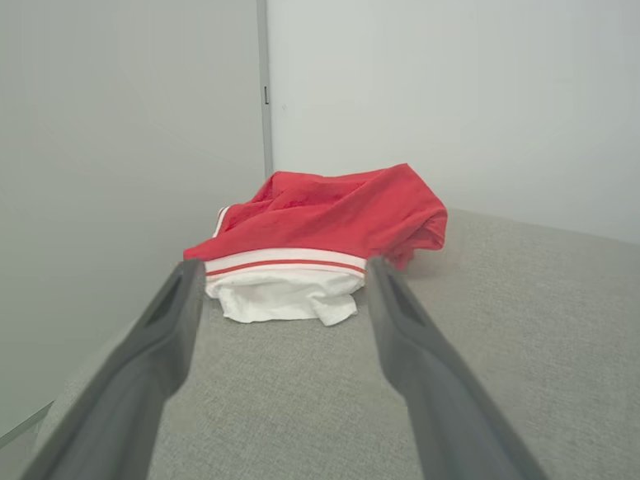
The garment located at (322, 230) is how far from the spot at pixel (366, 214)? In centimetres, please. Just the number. 4.1
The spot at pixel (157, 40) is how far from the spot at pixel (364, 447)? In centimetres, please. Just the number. 61.7
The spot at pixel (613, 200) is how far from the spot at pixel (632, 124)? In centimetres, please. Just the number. 11.9
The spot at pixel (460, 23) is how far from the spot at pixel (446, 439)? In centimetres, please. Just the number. 72.8
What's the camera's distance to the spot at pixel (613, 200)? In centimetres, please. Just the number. 65.1
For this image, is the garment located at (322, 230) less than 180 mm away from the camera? No
